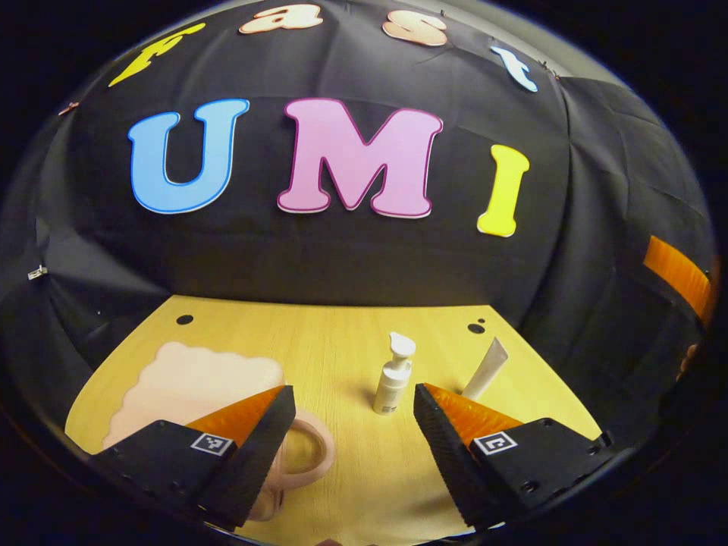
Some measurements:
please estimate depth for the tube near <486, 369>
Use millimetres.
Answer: 354 mm.
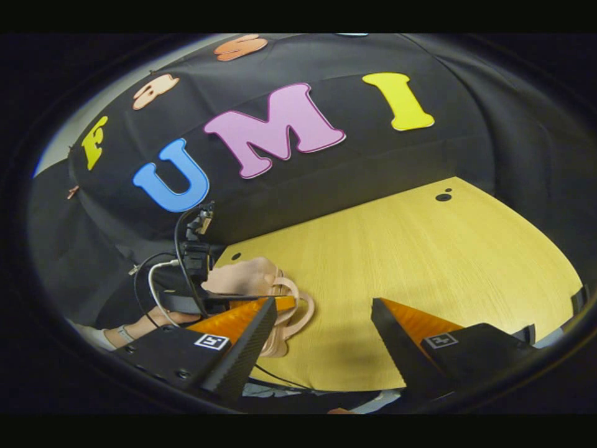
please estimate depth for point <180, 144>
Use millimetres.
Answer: 505 mm.
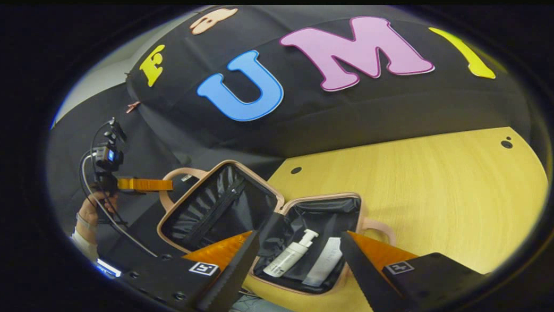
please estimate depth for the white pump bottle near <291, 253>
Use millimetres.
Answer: 295 mm.
